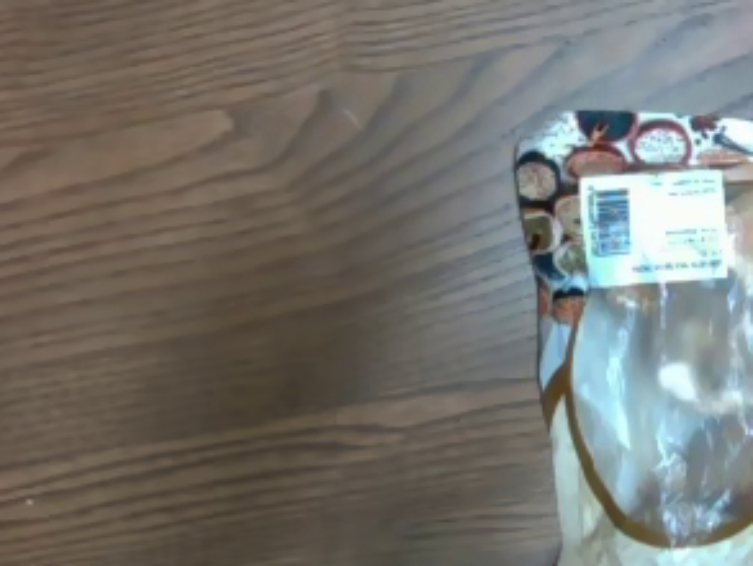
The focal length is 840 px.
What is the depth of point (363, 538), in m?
0.33
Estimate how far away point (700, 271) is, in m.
0.28
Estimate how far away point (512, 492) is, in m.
0.33
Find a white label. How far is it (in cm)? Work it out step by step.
Pixel: (651, 214)
Edges: (585, 232), (724, 223)
Size in the image = sqrt((724 - 585)**2 + (232 - 223)**2) = 139 px
Physical size ~ 4.7 cm
Depth = focal length * physical size / size in the image = 840 * 4.7 / 139 = 28.4 cm
